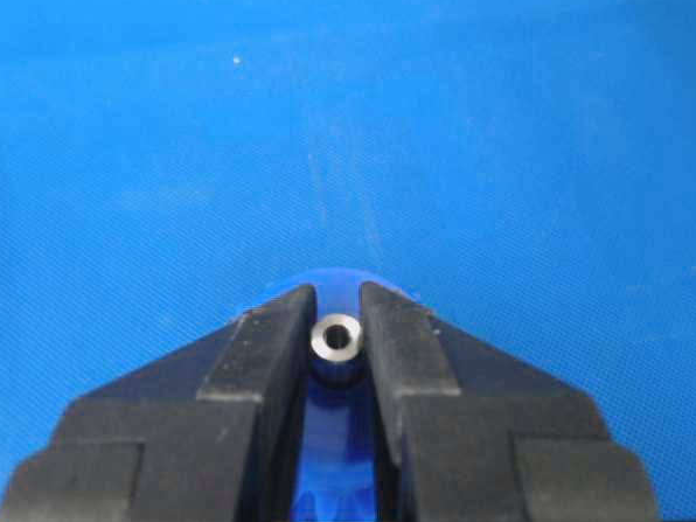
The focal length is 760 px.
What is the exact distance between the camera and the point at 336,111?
25.8cm

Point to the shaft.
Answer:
(336, 335)

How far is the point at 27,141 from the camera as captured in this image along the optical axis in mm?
247

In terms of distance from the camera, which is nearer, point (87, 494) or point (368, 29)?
point (87, 494)

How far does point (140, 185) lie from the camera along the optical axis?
23.9 cm

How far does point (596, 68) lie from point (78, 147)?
180 millimetres

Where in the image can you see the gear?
(339, 456)

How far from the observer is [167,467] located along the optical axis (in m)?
0.080

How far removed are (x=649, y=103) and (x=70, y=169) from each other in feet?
0.642

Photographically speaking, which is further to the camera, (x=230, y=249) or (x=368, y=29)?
(x=368, y=29)

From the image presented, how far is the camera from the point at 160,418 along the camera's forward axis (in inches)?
3.58

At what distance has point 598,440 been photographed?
81 millimetres

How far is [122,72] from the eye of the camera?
26.4cm

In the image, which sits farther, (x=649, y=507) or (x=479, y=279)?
(x=479, y=279)

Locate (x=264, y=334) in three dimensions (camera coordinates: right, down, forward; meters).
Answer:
(-0.013, 0.012, 0.122)

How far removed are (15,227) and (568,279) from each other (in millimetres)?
166

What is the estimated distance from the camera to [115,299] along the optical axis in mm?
216

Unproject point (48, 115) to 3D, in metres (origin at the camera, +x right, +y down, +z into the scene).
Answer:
(-0.100, -0.049, 0.253)

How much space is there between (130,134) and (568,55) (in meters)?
0.157
